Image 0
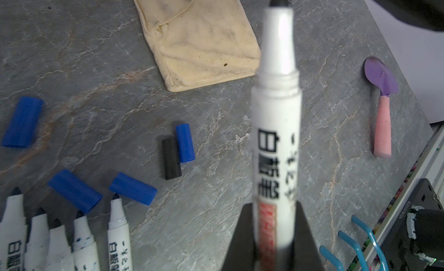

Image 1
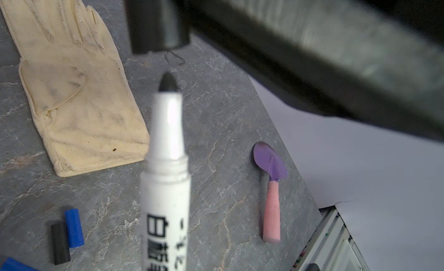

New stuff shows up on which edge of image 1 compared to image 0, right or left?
right
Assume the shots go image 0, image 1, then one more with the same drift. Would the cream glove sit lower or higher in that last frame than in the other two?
lower
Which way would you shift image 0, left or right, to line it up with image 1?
left
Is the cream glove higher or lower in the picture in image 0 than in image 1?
higher
